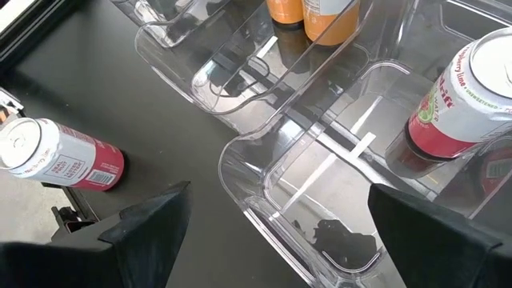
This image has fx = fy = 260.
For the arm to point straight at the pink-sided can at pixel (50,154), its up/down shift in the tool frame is 4 centimeters down.
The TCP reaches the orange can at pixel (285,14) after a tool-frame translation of 3 centimeters to the right, 10 centimeters up and 29 centimeters forward.
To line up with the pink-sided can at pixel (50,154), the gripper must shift left.
